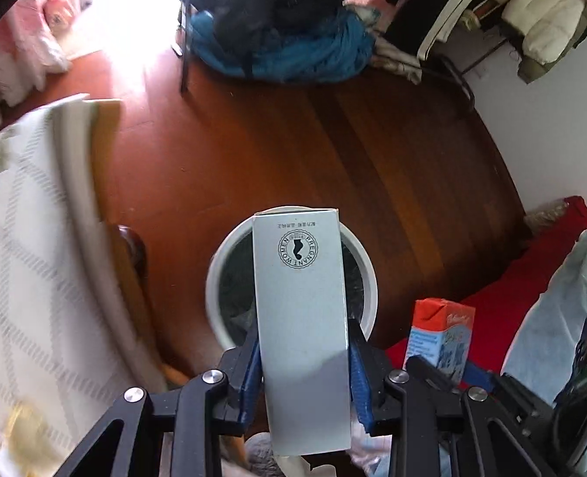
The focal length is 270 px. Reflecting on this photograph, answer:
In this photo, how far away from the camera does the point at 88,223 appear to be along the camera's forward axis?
7.20 inches

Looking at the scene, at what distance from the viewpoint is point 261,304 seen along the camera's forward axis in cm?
9.3

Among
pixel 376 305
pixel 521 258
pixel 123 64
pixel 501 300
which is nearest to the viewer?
pixel 376 305

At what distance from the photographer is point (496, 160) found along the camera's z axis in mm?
1167

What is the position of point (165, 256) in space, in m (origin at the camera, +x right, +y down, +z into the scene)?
(-0.288, 0.037, 0.552)

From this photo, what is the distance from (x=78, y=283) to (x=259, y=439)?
544mm

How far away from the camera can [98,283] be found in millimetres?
176

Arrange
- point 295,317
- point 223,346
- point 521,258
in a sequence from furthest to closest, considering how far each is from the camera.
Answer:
point 521,258 → point 223,346 → point 295,317

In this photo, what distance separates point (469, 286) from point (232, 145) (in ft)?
3.175

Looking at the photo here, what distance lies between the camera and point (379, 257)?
2.422 feet

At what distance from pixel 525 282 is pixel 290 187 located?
2.311ft

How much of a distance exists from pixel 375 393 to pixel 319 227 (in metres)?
0.061

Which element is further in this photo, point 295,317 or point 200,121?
point 200,121

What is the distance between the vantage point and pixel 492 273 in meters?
0.948

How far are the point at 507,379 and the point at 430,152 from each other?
1005 mm

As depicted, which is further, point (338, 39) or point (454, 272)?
point (454, 272)

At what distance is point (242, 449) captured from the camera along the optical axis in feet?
1.319

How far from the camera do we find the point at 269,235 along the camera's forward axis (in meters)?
0.097

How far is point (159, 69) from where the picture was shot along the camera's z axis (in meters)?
0.655

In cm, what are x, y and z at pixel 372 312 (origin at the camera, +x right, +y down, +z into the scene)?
(12.0, 11.2, 38.4)

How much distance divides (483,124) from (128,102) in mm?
1700

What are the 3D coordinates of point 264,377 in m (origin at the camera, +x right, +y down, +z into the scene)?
(-0.011, 0.052, 0.091)

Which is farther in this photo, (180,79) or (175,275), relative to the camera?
(180,79)
